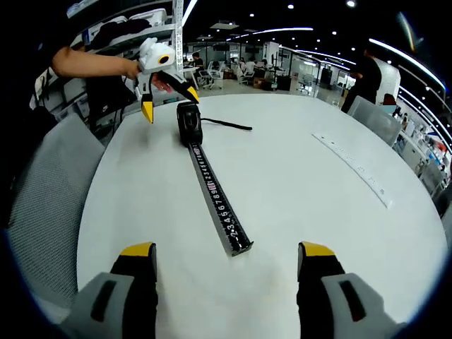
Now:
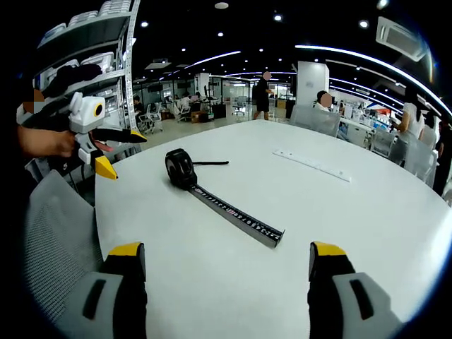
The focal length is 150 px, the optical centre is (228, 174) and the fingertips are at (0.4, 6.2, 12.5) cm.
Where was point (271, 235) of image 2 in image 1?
[236, 238]
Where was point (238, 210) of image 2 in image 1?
[220, 187]
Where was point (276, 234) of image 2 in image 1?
[242, 240]
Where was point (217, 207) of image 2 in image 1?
[201, 176]
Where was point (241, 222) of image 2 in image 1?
[213, 203]
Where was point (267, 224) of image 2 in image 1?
[239, 222]
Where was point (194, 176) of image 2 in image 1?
[200, 133]
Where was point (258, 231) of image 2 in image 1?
[224, 226]
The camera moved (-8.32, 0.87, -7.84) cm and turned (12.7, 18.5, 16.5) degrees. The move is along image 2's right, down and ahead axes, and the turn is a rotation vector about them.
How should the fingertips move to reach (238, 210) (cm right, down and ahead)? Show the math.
In image 1: (220, 187)
Lens distortion: small
Without the rotation = (220, 187) rotated by (-12.7, -18.5, -16.5) degrees = (177, 233)
Shift in x = 177 - 238 = -61 px
Pixels from centre = 177 - 228 = -51 px
Depth = (focal length × move right - pixels from centre × move ahead) / shift = (150 × (-8.32) - (-51) × (-7.84)) / (-61) = (-1248 - 399.84) / (-61) = -1647.84 / (-61) = 27.0 cm
Right of the camera = (x - centre x) × depth / focal length = (238 - 228) × 27.0 / 150 = 1.8 cm
Down from the camera = (y - centre y) × depth / focal length = (210 - 174) × 27.0 / 150 = 6.5 cm
From the fingertips = (right, down, depth) - fingertips = (1.8, 6.5, 27.0) - (0.4, 6.2, 12.5) = (1.4, 0.3, 14.5) cm
Between the fingers? no
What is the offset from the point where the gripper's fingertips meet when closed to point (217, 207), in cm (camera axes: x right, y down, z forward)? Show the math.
In image 1: (201, 176)
Lens distortion: small
Without the rotation = (201, 176) rotated by (-12.7, -18.5, -16.5) degrees = (152, 229)
Shift in x = 152 - 217 = -65 px
Pixels from centre = 152 - 228 = -76 px
Depth = (focal length × move right - pixels from centre × move ahead) / shift = (150 × (-8.32) - (-76) × (-7.84)) / (-65) = (-1248 - 595.84) / (-65) = -1843.84 / (-65) = 28.4 cm
Right of the camera ≈ -2.1 cm
Down from the camera ≈ 6.5 cm
From the fingertips = (right, down, depth) - fingertips = (-2.1, 6.5, 28.4) - (0.4, 6.2, 12.5) = (-2.5, 0.3, 15.9) cm
Between the fingers? no
